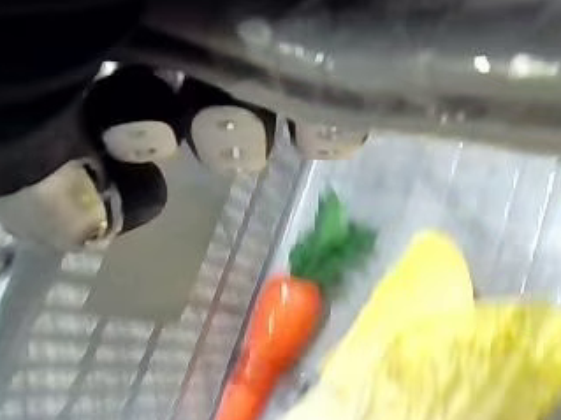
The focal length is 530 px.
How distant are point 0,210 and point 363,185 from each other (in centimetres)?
28.7

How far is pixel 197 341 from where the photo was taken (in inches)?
13.07

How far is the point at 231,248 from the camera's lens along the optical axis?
1.111 feet

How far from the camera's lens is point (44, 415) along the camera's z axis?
0.835 ft

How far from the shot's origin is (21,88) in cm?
6.3

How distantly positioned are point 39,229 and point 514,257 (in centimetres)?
27.8

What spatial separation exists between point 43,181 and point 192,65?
0.108 feet

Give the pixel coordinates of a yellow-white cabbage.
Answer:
(421, 415)

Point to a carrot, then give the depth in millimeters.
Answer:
(269, 350), 331 millimeters

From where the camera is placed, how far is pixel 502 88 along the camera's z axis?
2.33 inches

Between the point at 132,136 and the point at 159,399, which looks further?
the point at 159,399

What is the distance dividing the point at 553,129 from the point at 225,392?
32.2 centimetres

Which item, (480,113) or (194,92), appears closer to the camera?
(480,113)

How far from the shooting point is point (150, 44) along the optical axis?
0.077 meters

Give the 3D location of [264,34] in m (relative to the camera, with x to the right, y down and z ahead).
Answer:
(-0.002, -0.023, 0.069)

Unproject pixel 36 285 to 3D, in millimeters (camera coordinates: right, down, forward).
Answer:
(-109, 34, 231)

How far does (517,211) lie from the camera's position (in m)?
0.317

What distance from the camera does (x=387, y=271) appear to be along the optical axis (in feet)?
1.097
